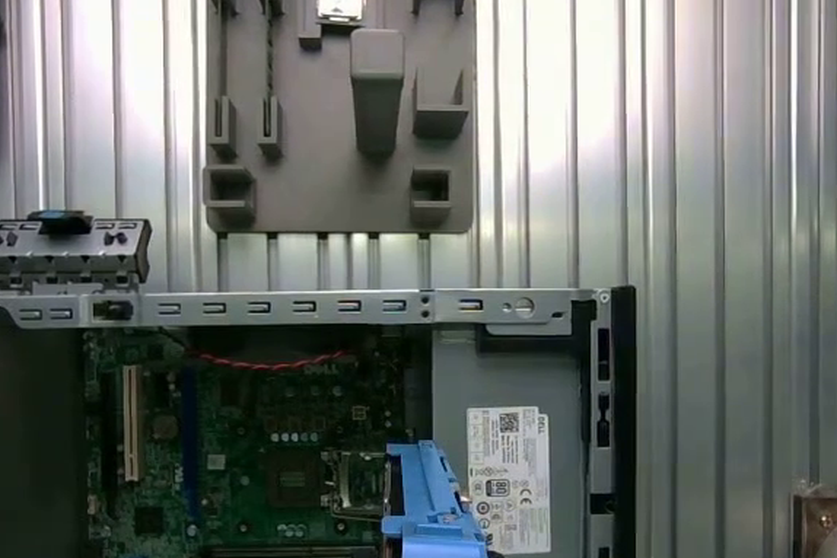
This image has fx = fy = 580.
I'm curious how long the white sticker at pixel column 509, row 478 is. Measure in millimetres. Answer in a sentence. The maximum extent of the white sticker at pixel column 509, row 478 is roughly 77 millimetres.
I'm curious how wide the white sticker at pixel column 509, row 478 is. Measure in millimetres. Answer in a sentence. The breadth of the white sticker at pixel column 509, row 478 is about 42 millimetres.
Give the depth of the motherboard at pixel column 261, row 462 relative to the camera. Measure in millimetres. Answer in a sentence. From the viewpoint of this photo, the motherboard at pixel column 261, row 462 is 437 millimetres away.
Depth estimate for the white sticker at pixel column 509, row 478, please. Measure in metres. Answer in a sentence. From the lens, the white sticker at pixel column 509, row 478 is about 0.299 metres away.
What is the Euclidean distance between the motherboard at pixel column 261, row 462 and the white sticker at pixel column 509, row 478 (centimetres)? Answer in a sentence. The segment joining the motherboard at pixel column 261, row 462 and the white sticker at pixel column 509, row 478 has a length of 21.1 centimetres.
